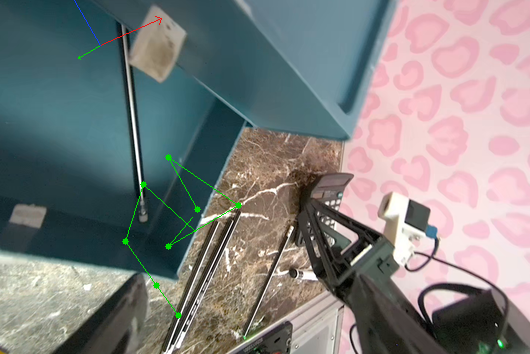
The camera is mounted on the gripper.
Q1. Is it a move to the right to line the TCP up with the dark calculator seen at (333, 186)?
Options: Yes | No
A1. Yes

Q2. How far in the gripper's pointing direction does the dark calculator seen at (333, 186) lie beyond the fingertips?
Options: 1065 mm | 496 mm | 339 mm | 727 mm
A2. 339 mm

